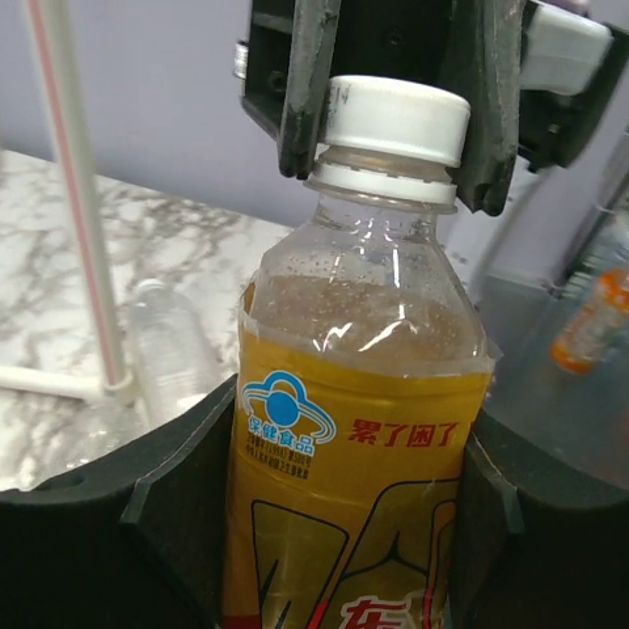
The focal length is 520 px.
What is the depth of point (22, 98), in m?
0.85
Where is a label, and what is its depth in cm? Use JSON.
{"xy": [347, 457], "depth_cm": 9.3}
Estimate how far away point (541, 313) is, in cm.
89.4
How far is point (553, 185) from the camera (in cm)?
84.1
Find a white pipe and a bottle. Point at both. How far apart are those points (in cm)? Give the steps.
White pipe: at (50, 29), depth ≈ 30.3 cm
Bottle: at (367, 361), depth ≈ 8.9 cm
Offset in the image plane ≈ 26.1 cm
Depth offset = 30.3 - 8.9 = 21.4 cm
Straight-line distance = sqrt(offset in the image plane^2 + depth offset^2) = sqrt(26.1^2 + 21.4^2) = 33.8 cm
